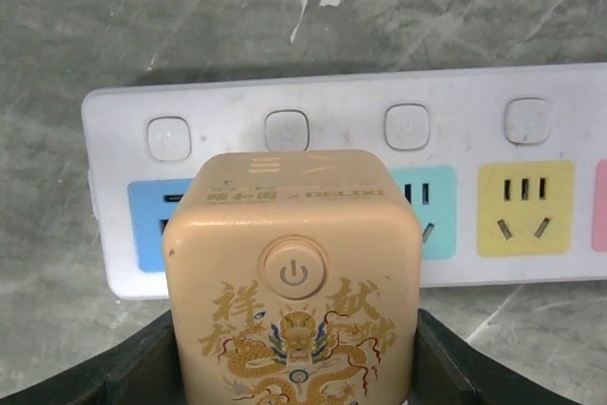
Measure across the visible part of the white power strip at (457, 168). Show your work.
True size ≈ 7.6 cm
Edges: (452, 71), (463, 283)
Size in the image = √((463 − 452)² + (283 − 71)²) = 212 px
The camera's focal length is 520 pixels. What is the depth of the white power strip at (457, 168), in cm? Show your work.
Distance = focal length × true size ÷ size in the image = 520 × 7.6 ÷ 212 = 18.6 cm
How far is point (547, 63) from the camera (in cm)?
20.4
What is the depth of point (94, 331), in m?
0.235
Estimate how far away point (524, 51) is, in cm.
20.3
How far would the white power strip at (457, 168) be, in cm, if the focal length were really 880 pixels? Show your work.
Distance = focal length × true size ÷ size in the image = 880 × 7.6 ÷ 212 = 31.5 cm
